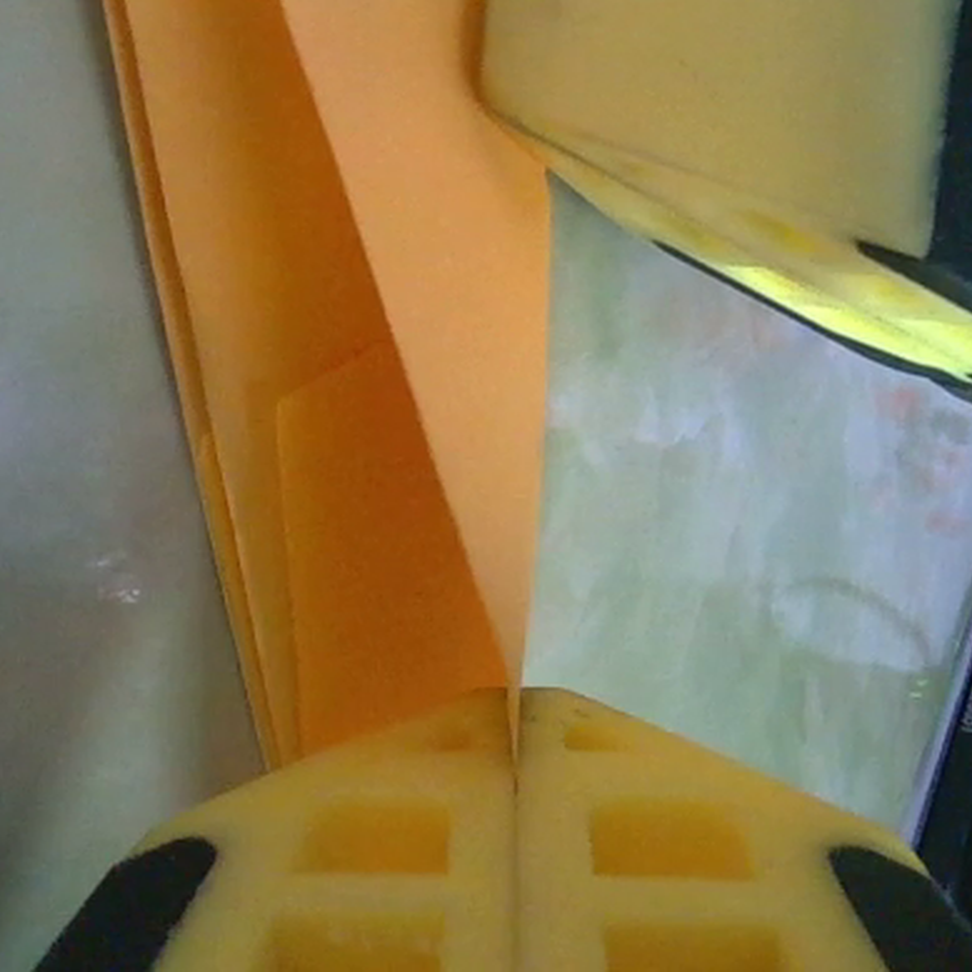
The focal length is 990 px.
Operator: The orange paper at column 356, row 273: how do the jaws need to move on all three axes to get there?
A. left 1cm, down 4cm, forward 1cm
B. left 1cm, up 4cm, forward 1cm
Robot: B. left 1cm, up 4cm, forward 1cm
